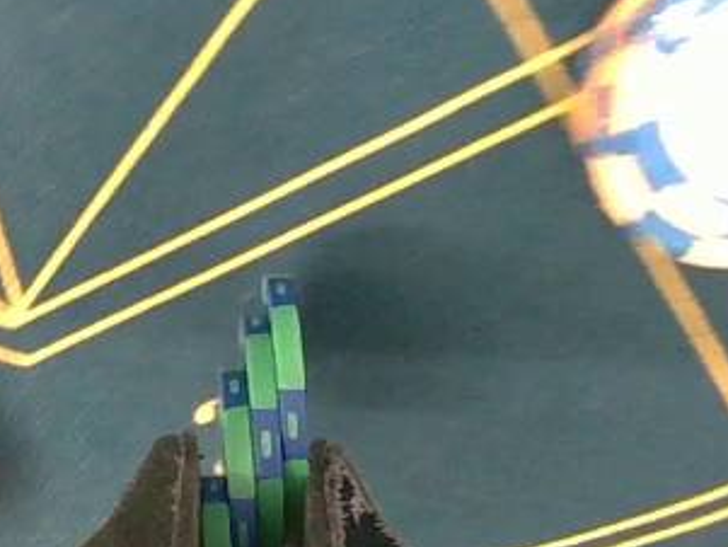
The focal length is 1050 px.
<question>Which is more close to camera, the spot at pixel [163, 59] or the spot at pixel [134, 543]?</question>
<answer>Looking at the spot at pixel [163, 59] and the spot at pixel [134, 543], the camera sits closer to the spot at pixel [134, 543].</answer>
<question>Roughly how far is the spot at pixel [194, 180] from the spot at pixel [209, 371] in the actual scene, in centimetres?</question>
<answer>The Euclidean distance from the spot at pixel [194, 180] to the spot at pixel [209, 371] measures 3.5 cm.</answer>
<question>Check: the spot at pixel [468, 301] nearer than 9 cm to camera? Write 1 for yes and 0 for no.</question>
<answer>0</answer>
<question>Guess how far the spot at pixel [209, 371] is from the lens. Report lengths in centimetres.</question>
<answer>The spot at pixel [209, 371] lies at roughly 17.5 cm from the camera.</answer>
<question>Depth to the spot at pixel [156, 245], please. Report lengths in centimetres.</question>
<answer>The depth of the spot at pixel [156, 245] is 16.4 cm.</answer>
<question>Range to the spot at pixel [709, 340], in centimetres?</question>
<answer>Judging by eye, the spot at pixel [709, 340] is 16.8 cm from the camera.</answer>
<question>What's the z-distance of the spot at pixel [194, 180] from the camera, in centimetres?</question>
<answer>The spot at pixel [194, 180] sits 15.8 cm from the camera.</answer>
